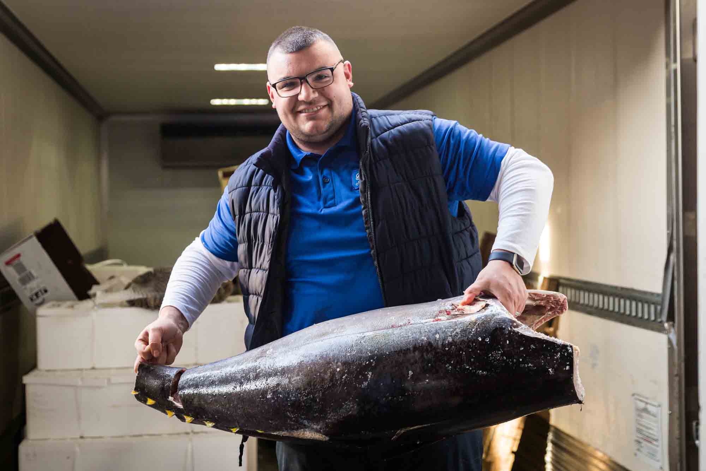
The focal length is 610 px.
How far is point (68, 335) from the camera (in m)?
2.57
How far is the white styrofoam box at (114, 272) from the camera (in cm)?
368.9
